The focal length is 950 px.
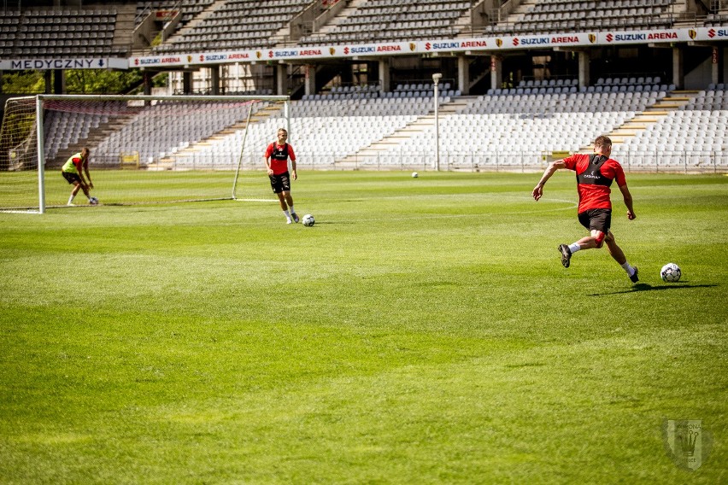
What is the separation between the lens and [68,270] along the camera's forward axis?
13.0m

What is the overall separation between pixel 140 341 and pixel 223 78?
58180 millimetres

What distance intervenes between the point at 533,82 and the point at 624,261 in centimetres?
4422

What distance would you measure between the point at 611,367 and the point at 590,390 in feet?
2.33

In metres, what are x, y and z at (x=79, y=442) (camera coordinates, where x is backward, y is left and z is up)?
(-5.54, 1.67, -1.17)

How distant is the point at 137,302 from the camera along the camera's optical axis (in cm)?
1030

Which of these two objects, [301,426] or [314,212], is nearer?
[301,426]

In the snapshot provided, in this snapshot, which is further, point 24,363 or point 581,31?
point 581,31

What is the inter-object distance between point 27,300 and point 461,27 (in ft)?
151

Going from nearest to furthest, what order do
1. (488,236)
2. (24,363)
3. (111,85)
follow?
(24,363), (488,236), (111,85)

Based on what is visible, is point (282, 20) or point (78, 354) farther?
point (282, 20)

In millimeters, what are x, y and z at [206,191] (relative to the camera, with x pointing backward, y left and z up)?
(-31891, 5309, 1712)

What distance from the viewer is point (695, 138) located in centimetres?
4212

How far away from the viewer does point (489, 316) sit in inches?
361

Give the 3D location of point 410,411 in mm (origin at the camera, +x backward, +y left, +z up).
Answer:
(-6055, -298, -1079)

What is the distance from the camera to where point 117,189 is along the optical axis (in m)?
31.9

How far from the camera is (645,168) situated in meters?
41.7

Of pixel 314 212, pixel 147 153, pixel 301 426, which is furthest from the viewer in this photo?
pixel 147 153

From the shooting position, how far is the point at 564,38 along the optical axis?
48.5 metres

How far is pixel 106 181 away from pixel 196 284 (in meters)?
23.9

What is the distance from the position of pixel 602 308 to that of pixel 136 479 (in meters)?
5.83

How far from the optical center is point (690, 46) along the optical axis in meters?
49.5

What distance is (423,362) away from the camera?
24.2 feet
